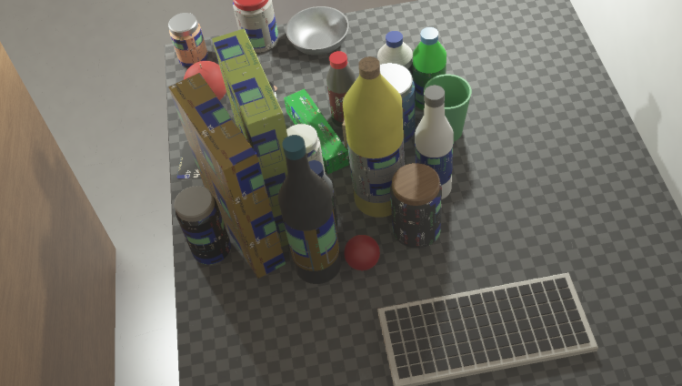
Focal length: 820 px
Q: Any idea how far the bowl at pixel (317, 30) is from the jar at pixel (187, 39)? Use a full sentence.
A: The segment joining the bowl at pixel (317, 30) and the jar at pixel (187, 39) has a length of 0.27 m.
Q: Any idea how far point (120, 115) is from point (125, 333)? Use a full sentence.
A: The segment joining point (120, 115) and point (125, 333) has a length of 0.76 m.
Q: Any idea how far point (438, 300) is from the keyboard at pixel (485, 330)? Use a full sentence.
A: The segment joining point (438, 300) and the keyboard at pixel (485, 330) has a length of 0.08 m.
Q: Any idea how far point (168, 281) is from point (81, 293)? Use a full sentence.
A: The segment joining point (168, 281) and point (81, 293) has a length of 0.32 m.
